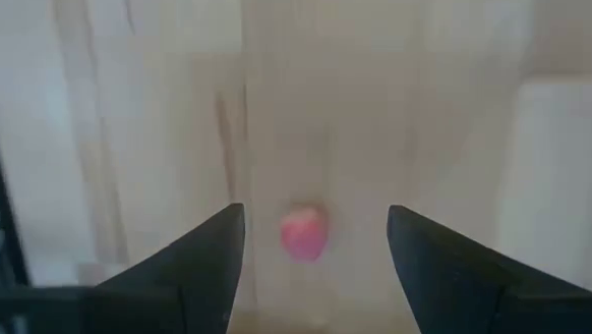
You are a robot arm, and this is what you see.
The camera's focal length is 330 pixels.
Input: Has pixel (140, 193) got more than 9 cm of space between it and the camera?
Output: yes
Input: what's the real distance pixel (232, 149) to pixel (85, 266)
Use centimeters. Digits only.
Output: 14.3
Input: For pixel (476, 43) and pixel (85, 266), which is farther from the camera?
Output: pixel (85, 266)
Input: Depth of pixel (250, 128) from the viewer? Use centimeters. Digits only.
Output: 19.2
